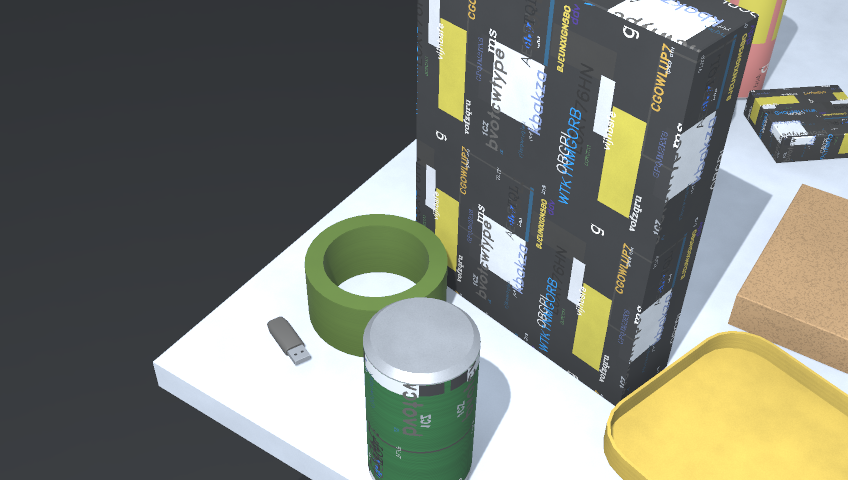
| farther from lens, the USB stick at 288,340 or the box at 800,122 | box |
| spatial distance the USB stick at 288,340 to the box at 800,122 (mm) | 500 |
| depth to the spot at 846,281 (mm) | 716 |
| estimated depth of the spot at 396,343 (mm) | 541 |
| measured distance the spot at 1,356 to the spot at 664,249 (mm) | 1293 |
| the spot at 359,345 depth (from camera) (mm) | 688 |
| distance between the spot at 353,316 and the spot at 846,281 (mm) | 360 |
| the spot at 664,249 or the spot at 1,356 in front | spot at 664,249 |
